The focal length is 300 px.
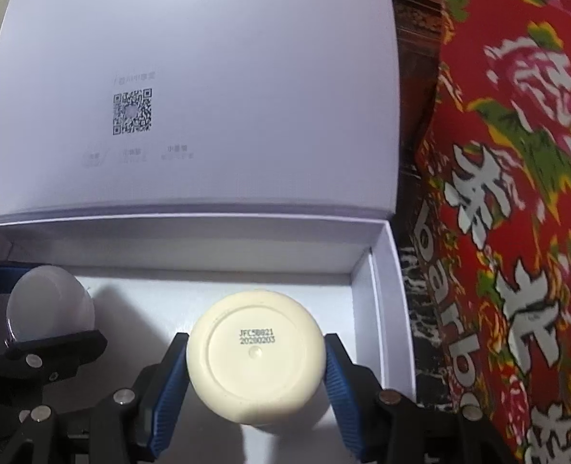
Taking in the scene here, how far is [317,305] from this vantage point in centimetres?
15.6

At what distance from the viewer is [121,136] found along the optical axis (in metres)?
0.106

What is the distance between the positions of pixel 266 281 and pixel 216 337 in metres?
0.065

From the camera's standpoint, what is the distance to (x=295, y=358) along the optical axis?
9.5 centimetres

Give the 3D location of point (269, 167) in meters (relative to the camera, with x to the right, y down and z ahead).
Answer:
(-0.006, -0.025, 0.113)

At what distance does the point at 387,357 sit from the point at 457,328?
5.2cm

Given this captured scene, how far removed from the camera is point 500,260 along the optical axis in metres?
0.091

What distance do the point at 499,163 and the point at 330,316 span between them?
0.371 feet

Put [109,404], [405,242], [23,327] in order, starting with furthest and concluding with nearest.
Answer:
[405,242], [23,327], [109,404]

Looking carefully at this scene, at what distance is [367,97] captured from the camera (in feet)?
0.352

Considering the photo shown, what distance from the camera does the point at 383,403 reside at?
0.228 feet

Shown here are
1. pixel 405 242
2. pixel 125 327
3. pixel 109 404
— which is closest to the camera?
pixel 109 404

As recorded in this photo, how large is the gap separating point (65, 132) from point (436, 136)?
167mm

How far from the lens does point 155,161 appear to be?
11.0 cm

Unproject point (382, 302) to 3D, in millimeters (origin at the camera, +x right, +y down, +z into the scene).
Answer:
(43, 30, 122)

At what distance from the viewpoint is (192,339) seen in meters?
0.099

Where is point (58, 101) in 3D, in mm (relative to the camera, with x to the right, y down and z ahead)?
(-104, -66, 99)

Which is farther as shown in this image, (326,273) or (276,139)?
(326,273)

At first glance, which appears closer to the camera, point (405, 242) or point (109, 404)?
point (109, 404)

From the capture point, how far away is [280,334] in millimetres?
100

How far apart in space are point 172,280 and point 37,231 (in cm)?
8.5

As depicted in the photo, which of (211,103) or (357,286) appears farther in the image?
(357,286)

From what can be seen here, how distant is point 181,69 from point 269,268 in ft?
0.356
